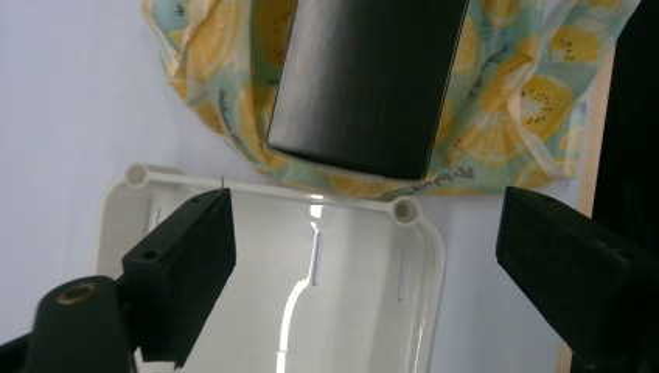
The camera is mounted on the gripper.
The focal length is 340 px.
Measured from the camera, the bag at 513,100 is 7.0 inches away.
Of the spot at 557,282 and the spot at 454,246, the camera is closer to the spot at 557,282.
A straight line from the bag at 513,100 to the spot at 642,154 would be 7.9 inches long.
The z-distance from the camera to the spot at 131,216 is 9.0 inches.
